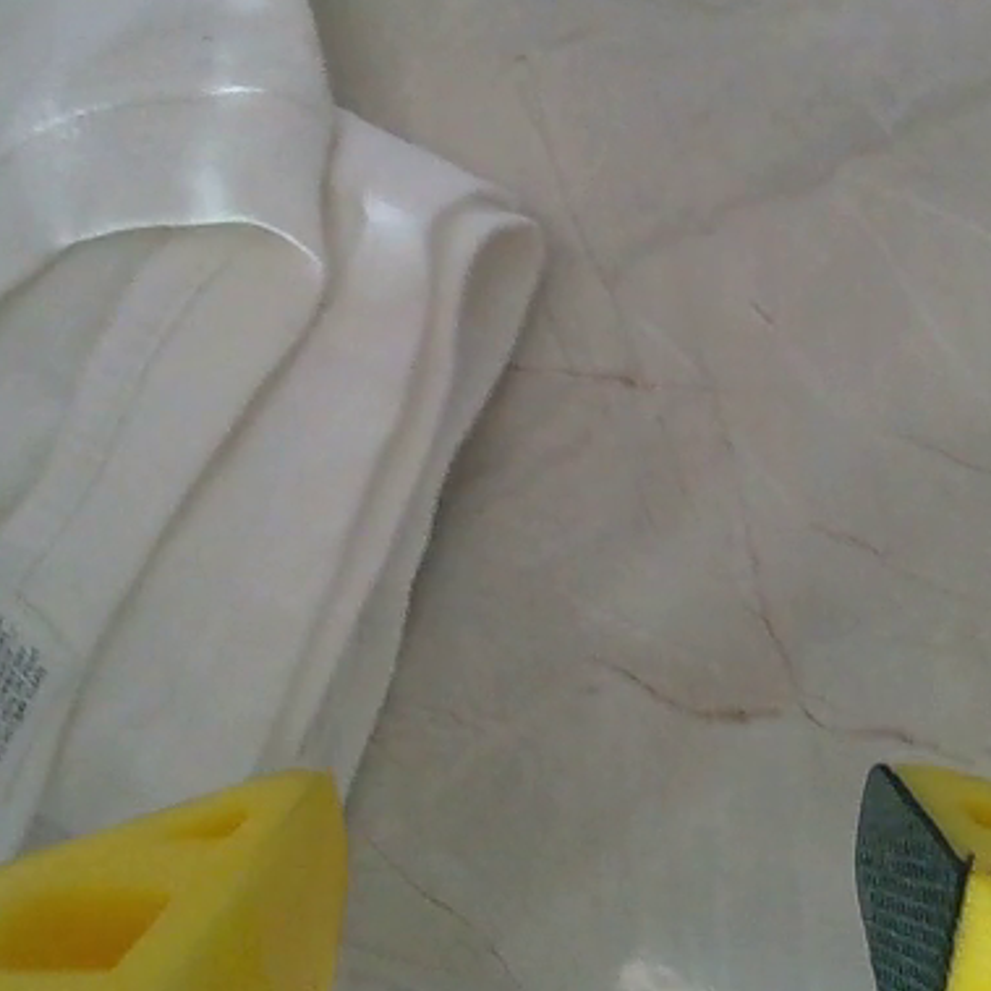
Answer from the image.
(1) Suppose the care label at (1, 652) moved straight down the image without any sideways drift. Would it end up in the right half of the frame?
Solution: No.
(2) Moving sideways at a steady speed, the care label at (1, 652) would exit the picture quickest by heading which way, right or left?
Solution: Left.
